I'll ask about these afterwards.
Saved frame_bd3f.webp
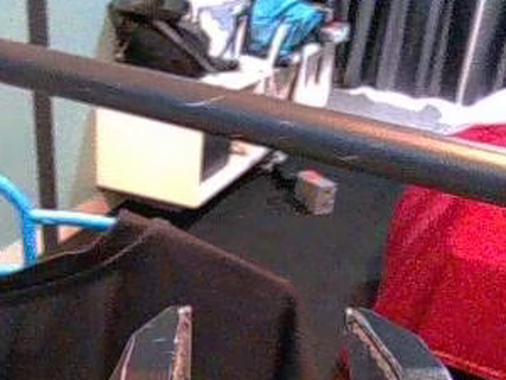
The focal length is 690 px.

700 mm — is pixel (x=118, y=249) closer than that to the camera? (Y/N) Y.
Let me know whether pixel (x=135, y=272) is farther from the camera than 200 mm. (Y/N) Y.
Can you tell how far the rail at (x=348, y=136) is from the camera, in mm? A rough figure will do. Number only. 211
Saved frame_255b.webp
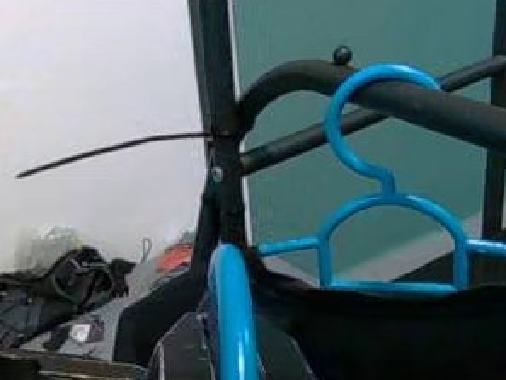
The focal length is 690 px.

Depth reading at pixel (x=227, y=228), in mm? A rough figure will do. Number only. 466
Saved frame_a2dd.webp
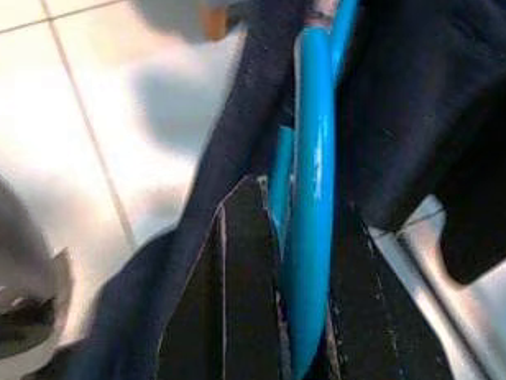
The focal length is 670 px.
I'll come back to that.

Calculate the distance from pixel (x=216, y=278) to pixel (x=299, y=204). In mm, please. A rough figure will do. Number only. 14
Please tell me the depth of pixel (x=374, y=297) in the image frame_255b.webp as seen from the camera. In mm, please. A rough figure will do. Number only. 361
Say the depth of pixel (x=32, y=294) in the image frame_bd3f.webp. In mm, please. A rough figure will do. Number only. 310
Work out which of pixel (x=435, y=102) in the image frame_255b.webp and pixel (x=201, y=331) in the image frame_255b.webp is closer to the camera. pixel (x=201, y=331) in the image frame_255b.webp
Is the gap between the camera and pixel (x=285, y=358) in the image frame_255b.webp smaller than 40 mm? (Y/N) N.
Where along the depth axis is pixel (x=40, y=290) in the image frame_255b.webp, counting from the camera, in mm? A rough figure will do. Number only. 1112
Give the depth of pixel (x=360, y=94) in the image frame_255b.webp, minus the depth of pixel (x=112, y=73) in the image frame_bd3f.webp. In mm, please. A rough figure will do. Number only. 104
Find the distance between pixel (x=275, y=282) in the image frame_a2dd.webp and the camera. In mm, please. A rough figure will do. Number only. 78
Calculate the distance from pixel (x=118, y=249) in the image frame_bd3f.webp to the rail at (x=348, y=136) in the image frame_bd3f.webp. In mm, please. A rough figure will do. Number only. 145
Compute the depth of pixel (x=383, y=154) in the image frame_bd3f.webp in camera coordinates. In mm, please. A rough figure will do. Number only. 210
